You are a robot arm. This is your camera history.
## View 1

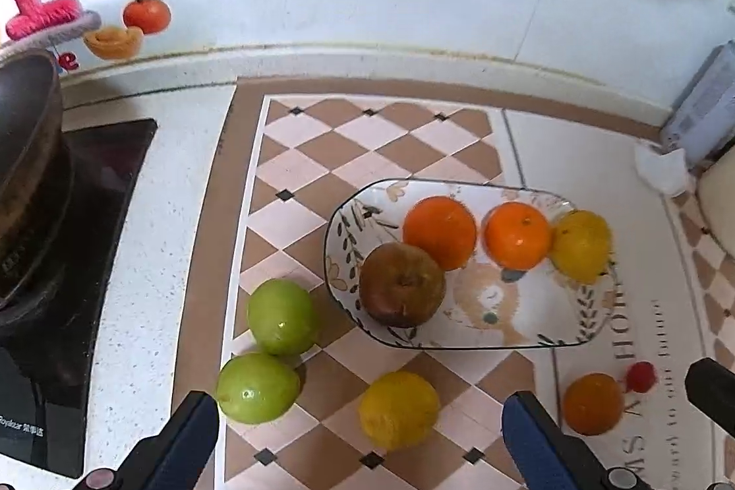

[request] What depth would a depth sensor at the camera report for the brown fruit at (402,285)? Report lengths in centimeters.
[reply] 28.1 cm.
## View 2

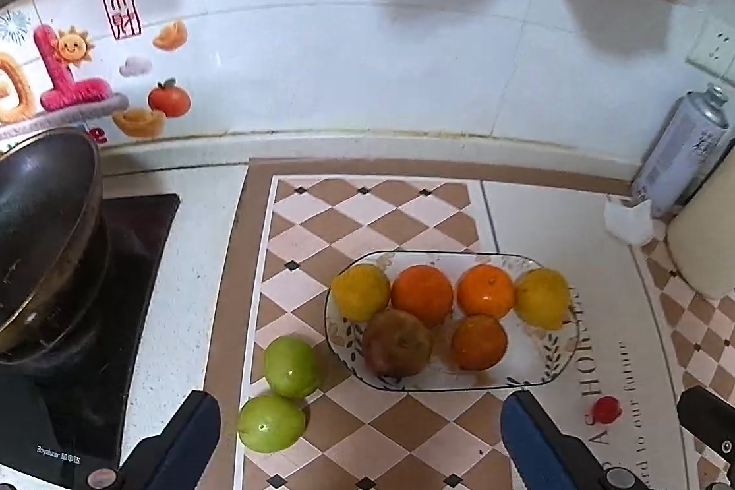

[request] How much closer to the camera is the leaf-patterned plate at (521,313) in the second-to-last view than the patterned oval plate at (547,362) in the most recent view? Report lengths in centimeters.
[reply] 5.3 cm.
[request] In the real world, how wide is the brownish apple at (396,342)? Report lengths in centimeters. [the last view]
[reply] 6.4 cm.
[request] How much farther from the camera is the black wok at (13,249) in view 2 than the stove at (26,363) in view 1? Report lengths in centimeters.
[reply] 9.5 cm.
